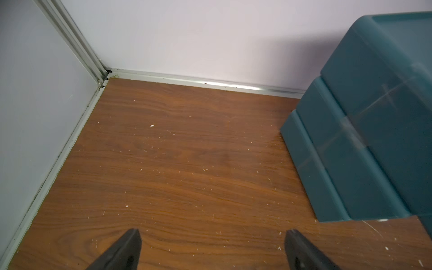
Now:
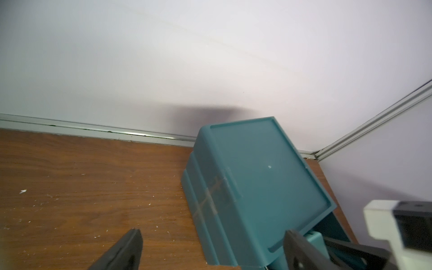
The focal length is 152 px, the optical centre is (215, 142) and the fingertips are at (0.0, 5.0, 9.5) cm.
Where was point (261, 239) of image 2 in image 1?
out of view
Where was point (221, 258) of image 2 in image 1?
[355, 210]
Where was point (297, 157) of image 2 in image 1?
out of view
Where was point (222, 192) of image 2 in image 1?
[400, 103]
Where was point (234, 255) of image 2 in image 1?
[404, 202]
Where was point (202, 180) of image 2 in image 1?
[335, 107]
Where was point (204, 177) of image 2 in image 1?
[339, 103]
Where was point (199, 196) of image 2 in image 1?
[322, 135]
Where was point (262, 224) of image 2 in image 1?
out of view
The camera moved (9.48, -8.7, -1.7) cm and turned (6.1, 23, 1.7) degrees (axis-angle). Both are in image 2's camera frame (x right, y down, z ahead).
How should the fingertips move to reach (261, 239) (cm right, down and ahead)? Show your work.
Match in image 1: out of view, so can't triangulate
Depth ~ 18.8 cm
Right of the camera ~ 5.7 cm
Down from the camera ~ 11.3 cm
From the fingertips = (right, down, depth) - fingertips = (5.7, 11.3, 18.8) - (0.0, 5.0, 9.5) = (5.7, 6.3, 9.3) cm
Between the fingers? no
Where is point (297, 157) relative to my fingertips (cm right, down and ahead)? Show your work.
Match in image 1: out of view, so can't triangulate
Depth ~ 29.9 cm
Right of the camera ~ 16.2 cm
Down from the camera ~ 2.8 cm
From the fingertips = (right, down, depth) - fingertips = (16.2, 2.8, 29.9) - (0.0, 5.0, 9.5) = (16.2, -2.2, 20.4) cm
Between the fingers? no
